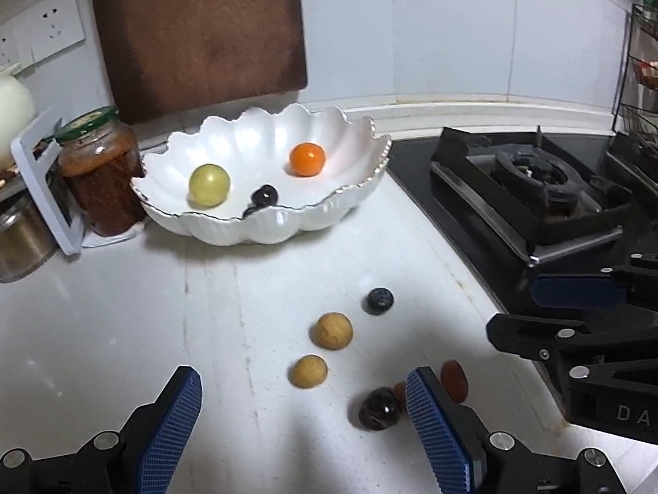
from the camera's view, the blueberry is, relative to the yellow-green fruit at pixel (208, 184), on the right.
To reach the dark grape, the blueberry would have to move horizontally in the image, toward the left.
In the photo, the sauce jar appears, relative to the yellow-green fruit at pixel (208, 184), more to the left.
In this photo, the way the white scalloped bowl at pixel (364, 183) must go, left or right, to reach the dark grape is left.
